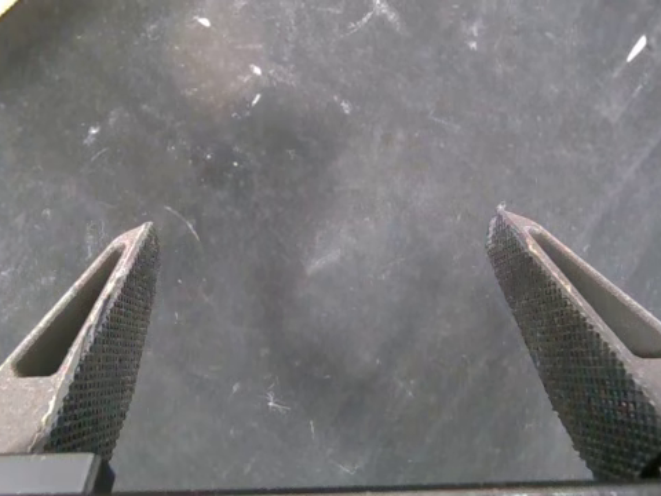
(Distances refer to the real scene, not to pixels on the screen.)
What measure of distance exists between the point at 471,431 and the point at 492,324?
0.056 metres

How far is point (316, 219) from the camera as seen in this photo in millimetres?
227

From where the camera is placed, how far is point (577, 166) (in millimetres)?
271

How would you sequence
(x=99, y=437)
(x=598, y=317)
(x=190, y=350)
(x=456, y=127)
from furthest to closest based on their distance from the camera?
(x=456, y=127), (x=190, y=350), (x=598, y=317), (x=99, y=437)

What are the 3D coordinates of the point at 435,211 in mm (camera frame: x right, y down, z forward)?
(56, -20, 245)

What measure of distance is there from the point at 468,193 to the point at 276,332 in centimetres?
12.9

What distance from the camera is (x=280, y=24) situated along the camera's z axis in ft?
0.764

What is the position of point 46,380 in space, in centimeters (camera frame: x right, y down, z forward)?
(-4.4, 2.1, 6.5)

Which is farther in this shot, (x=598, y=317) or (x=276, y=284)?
(x=276, y=284)

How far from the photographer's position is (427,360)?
23.4cm

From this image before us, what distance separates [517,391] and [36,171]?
266mm

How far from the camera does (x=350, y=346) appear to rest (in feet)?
0.738

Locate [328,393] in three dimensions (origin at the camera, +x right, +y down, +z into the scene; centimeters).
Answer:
(-0.1, 7.1, 21.9)

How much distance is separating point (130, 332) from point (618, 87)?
1.029 ft

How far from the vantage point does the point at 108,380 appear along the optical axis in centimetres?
7.8

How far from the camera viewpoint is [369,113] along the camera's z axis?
0.790 feet

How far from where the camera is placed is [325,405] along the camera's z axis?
0.218m

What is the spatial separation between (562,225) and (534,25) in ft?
0.393

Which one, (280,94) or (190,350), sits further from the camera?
(280,94)

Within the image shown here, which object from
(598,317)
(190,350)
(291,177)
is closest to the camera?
(598,317)

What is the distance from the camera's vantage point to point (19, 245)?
0.190m

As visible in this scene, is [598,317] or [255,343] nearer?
[598,317]

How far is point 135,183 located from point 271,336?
99 millimetres
